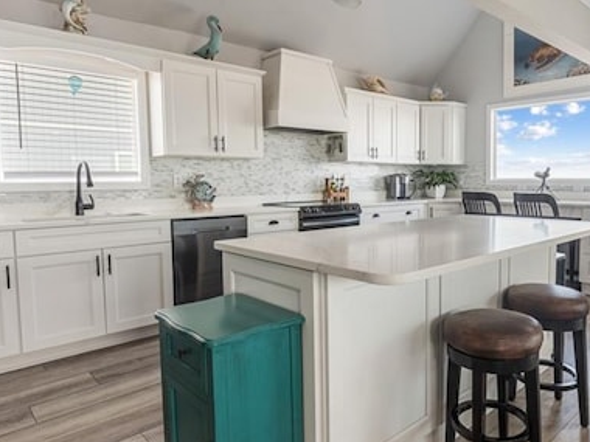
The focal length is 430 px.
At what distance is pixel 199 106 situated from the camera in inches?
154

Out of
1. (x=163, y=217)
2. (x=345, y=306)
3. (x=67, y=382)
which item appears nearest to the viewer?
(x=345, y=306)

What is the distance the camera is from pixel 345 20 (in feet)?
15.1

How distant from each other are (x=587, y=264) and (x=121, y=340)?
14.5 feet

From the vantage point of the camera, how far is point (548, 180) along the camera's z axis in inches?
189

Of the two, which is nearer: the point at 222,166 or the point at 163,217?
the point at 163,217

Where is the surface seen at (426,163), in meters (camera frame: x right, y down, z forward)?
(1.84, -0.80, 5.75)

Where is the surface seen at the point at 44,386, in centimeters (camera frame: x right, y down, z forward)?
(-145, 98, 284)

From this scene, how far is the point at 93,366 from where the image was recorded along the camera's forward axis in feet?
10.2

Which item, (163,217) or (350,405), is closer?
(350,405)

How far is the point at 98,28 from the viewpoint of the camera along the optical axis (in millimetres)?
3727

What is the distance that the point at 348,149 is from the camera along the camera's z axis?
16.6ft

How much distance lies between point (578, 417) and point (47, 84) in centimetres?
416

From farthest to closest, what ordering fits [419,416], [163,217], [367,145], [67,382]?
[367,145]
[163,217]
[67,382]
[419,416]

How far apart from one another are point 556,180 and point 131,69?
15.2 feet

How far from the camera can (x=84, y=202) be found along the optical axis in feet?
12.0

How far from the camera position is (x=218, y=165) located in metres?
4.36

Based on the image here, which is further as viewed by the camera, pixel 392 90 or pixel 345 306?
pixel 392 90

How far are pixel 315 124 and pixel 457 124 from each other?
2.29m

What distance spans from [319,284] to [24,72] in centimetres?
313

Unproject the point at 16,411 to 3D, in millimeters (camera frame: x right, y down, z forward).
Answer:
(-1446, 1006, 2573)

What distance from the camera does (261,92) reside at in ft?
14.2

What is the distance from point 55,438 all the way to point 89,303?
113 centimetres
